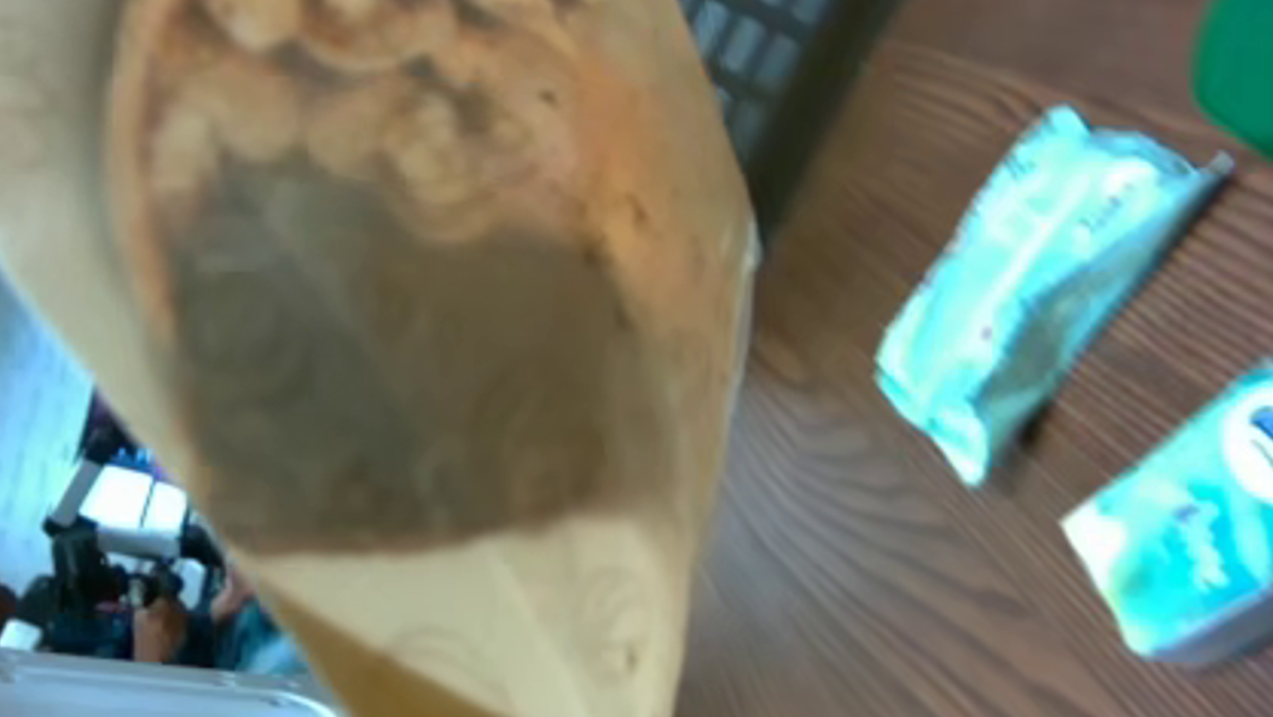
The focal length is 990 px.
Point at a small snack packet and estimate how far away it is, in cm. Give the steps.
Pixel: (1091, 199)
Edge pixels: (911, 421), (1140, 136)
Size in pixels = sqrt((1140 - 911)^2 + (421 - 136)^2) = 366 px
Physical size: about 12.4 cm
Depth = focal length * physical size / size in pixels = 990 * 12.4 / 366 = 33.5 cm
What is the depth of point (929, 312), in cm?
38.2
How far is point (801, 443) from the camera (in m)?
0.49
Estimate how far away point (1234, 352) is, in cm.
30.0
